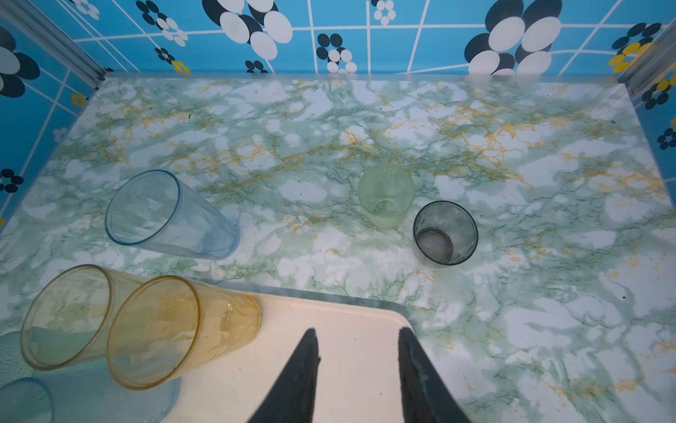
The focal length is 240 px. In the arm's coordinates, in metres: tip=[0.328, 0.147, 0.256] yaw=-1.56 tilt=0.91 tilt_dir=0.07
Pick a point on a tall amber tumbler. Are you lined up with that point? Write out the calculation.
Tall amber tumbler: pixel (74, 309)
Where the gripper would land if it went straight down: (365, 333)
Gap right in the image ≈ -0.297 m
Gap up in the image ≈ 0.017 m
Image right, in the arm's axes = (cos(yaw), sin(yaw)) = (cos(-1.56), sin(-1.56)) = (0.011, -1.000)
Image up, in the arm's axes = (-sin(yaw), cos(yaw)) = (1.000, 0.011)
Move = gap right × image right + gap up × image up = -0.297 × (0.011, -1.000) + 0.017 × (1.000, 0.011) = (0.014, 0.297) m
Target = tip + move = (0.328, 0.147) + (0.014, 0.297) = (0.342, 0.444) m
Length of the move = √(0.014² + 0.297²) = 0.297 m
Lined up (within 0.02 m)? 0.297 ≥ 0.02, so no
